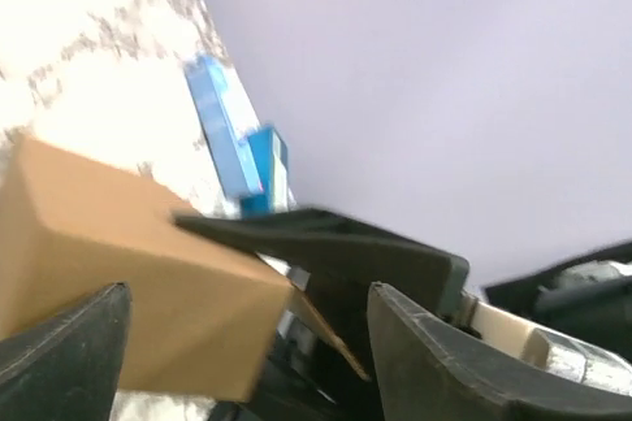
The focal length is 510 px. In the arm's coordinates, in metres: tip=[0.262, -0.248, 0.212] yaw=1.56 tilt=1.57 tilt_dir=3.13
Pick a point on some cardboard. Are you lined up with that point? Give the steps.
Cardboard: pixel (81, 224)
Where the gripper would land if lowered straight down: (152, 325)
Offset right in the picture: about -0.035 m
Offset up in the picture: about 0.020 m
Picture right, in the arm's axes = (cos(yaw), sin(yaw)) = (cos(1.56), sin(1.56)) = (0.011, 1.000)
Picture up, in the arm's axes = (-sin(yaw), cos(yaw)) = (-1.000, 0.011)
Move = offset right * picture right + offset up * picture up = -0.035 * (0.011, 1.000) + 0.020 * (-1.000, 0.011) = (-0.020, -0.035) m
Goal = tip + move = (0.262, -0.248) + (-0.020, -0.035) = (0.242, -0.283) m
Length of the move = sqrt((-0.020)^2 + (-0.035)^2) = 0.040 m
Lined up (within 0.02 m)? 0.040 >= 0.02, so no
